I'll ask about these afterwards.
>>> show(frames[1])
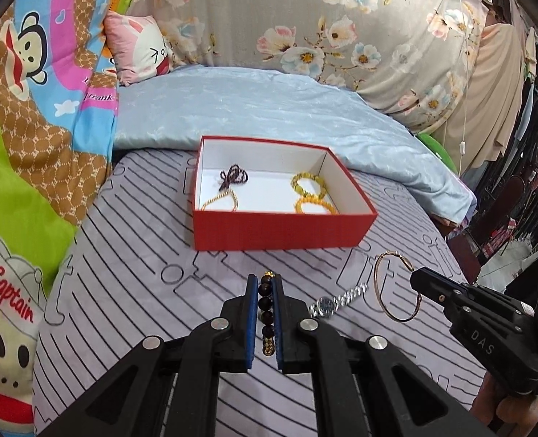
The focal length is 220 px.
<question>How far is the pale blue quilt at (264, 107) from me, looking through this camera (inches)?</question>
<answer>From where the picture was taken, the pale blue quilt at (264, 107) is about 23.1 inches away.</answer>
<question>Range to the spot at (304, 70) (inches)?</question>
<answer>Relative to the camera, the spot at (304, 70) sits at a depth of 38.5 inches.</answer>
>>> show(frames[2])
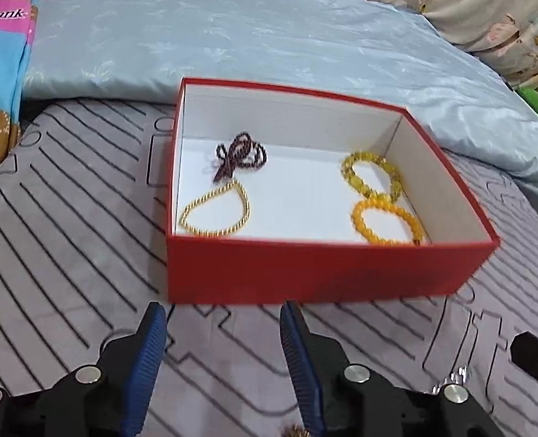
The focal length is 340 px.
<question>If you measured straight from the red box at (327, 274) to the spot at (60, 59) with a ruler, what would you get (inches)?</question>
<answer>Going straight from the red box at (327, 274) to the spot at (60, 59) covers 14.7 inches.</answer>
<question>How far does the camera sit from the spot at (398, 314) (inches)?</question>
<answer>The distance between the lens and the spot at (398, 314) is 8.9 inches.</answer>
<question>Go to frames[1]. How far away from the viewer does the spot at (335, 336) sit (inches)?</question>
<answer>The camera sees the spot at (335, 336) at a depth of 2.6 inches.</answer>
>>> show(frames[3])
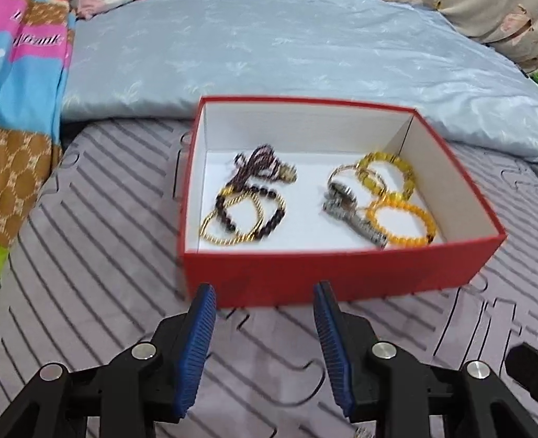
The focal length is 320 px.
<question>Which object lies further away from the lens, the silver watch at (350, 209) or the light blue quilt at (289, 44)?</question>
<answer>Between the silver watch at (350, 209) and the light blue quilt at (289, 44), the more distant from the lens is the light blue quilt.</answer>
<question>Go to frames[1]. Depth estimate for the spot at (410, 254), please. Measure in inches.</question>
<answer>The camera sees the spot at (410, 254) at a depth of 12.7 inches.</answer>
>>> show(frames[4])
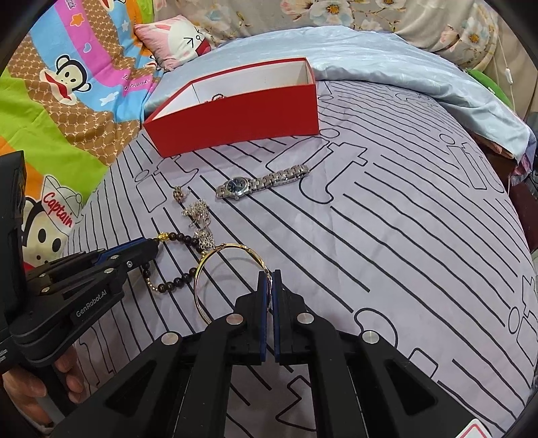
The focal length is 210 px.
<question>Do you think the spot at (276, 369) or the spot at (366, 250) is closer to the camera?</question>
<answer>Of the spot at (276, 369) and the spot at (366, 250), the one in front from the camera's view is the spot at (276, 369).</answer>
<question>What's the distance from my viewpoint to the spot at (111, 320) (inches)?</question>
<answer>The camera is separated from the spot at (111, 320) by 5.7 inches.</answer>
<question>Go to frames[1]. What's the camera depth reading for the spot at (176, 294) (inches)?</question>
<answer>The depth at the spot at (176, 294) is 8.1 inches.</answer>
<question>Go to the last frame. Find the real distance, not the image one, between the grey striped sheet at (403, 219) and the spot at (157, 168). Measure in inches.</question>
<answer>The spot at (157, 168) lies at a distance from the grey striped sheet at (403, 219) of about 12.0 inches.</answer>
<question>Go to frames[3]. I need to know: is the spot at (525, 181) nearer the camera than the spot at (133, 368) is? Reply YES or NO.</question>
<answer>NO</answer>
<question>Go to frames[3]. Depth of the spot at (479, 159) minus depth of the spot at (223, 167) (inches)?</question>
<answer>The additional distance from the camera to the spot at (479, 159), beyond the spot at (223, 167), is 2.5 inches.</answer>
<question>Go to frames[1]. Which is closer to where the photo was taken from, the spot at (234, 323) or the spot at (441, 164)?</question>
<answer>Comparing the spot at (234, 323) and the spot at (441, 164), the smaller distance from the camera belongs to the spot at (234, 323).</answer>
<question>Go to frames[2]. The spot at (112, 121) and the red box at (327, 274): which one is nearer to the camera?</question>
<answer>Between the spot at (112, 121) and the red box at (327, 274), the one that comes first in depth is the red box at (327, 274).</answer>
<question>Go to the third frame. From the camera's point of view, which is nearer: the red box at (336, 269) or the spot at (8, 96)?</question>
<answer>Measured from the camera, the closer of the red box at (336, 269) and the spot at (8, 96) is the red box at (336, 269).</answer>
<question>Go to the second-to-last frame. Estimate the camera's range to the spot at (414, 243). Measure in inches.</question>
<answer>The depth of the spot at (414, 243) is 10.2 inches.</answer>
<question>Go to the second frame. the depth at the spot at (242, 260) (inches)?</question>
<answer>From the look of it, the spot at (242, 260) is 6.7 inches from the camera.</answer>
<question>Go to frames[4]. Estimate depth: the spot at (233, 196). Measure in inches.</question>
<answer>Looking through the camera, the spot at (233, 196) is about 7.6 inches away.</answer>
